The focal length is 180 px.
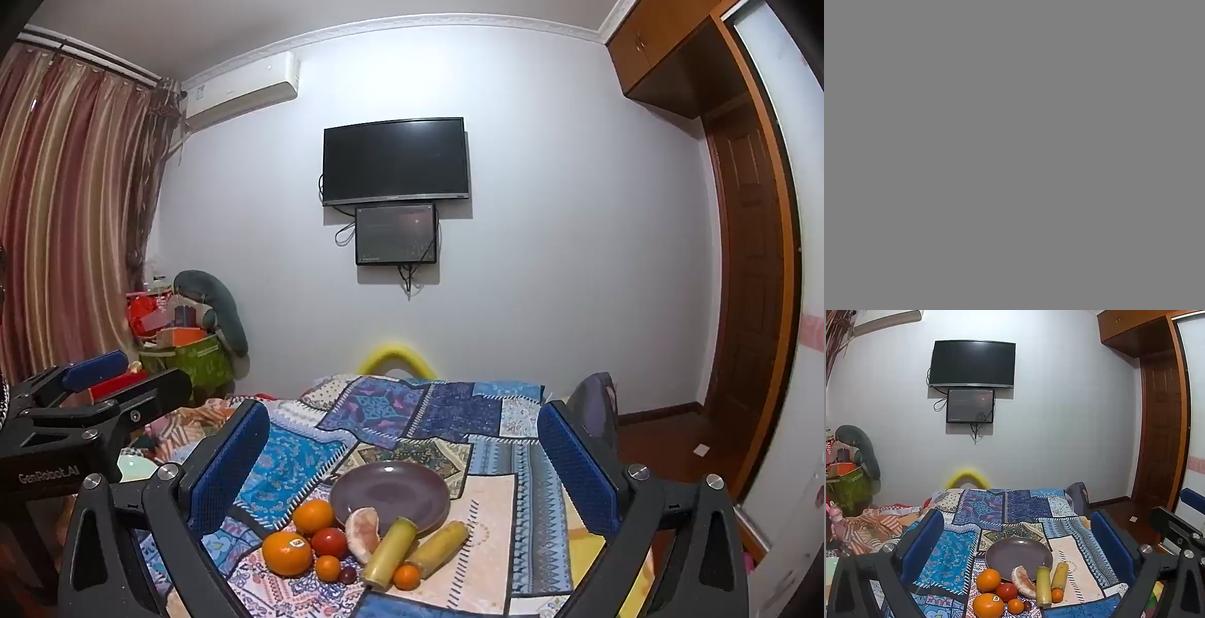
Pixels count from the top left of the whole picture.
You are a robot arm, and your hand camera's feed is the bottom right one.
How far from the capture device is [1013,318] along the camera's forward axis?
130.4 centimetres

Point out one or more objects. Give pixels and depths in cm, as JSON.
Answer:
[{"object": "television", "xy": [973, 364], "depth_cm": 128.5}, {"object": "empty grey-purple plate", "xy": [1019, 554], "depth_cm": 49.5}, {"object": "red tomato", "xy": [1006, 591], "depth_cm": 32.2}, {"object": "dark grape", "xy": [1027, 606], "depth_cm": 29.6}, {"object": "patchwork cloth", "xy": [948, 550], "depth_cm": 45.6}, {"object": "peeled pomelo segment", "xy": [1024, 581], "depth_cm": 35.6}]

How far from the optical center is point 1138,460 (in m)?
1.94

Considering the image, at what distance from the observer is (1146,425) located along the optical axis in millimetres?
1775

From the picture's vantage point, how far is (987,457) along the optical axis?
156.3cm

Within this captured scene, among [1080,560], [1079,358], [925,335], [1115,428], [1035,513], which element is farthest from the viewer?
[1115,428]

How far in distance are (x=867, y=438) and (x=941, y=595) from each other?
1.53 meters

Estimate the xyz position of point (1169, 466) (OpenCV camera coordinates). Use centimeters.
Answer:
(175.2, 4.2, 144.5)

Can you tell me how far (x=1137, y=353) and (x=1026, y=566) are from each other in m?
2.57

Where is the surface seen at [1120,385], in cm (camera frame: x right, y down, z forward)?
(128.0, -95.5, 174.2)

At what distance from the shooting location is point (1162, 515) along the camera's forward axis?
0.10 m

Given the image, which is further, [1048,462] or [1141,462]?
[1141,462]

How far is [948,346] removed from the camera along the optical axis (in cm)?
119.0

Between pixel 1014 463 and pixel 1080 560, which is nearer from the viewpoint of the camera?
pixel 1080 560

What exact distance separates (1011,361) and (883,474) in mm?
1559

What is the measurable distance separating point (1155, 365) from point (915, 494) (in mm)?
3079

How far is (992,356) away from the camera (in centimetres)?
130.6

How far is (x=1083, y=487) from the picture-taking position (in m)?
1.69
